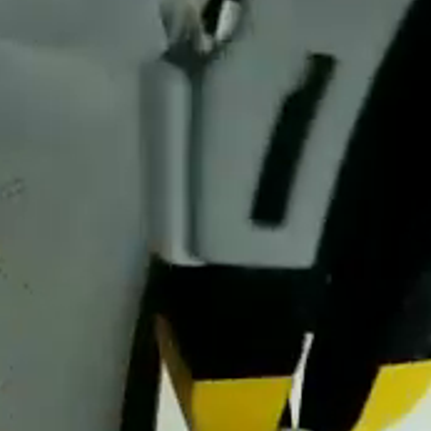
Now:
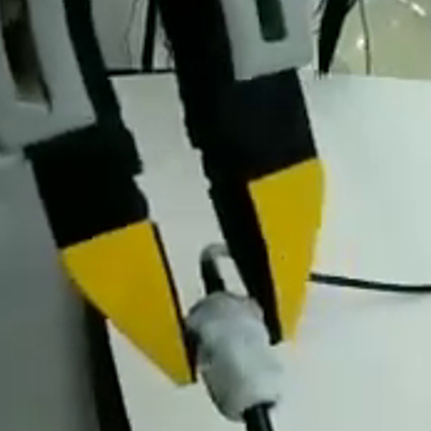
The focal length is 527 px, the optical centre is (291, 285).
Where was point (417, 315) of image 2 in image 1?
out of view
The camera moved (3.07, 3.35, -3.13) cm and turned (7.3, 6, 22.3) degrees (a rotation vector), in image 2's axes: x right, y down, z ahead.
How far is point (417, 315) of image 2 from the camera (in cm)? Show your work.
Same point in image 1: out of view, so can't triangulate
Depth by eye ≈ 40.0 cm
